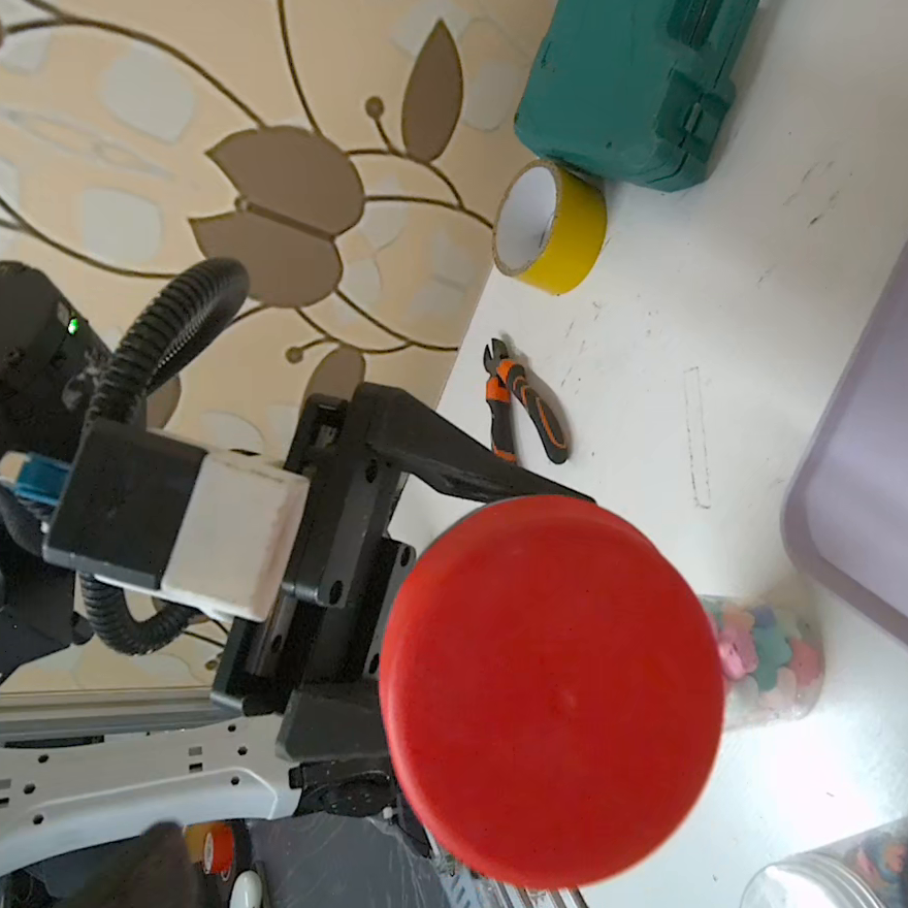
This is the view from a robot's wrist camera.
Would the red lid near <550, 656> go between two walls 4 inches apart? Yes or no? -> Yes.
Tell me how far into the scene the red lid near <550, 656> sits, measured from the camera. Report lengths in inches. -> It's roughly 4.7 inches from the lens.
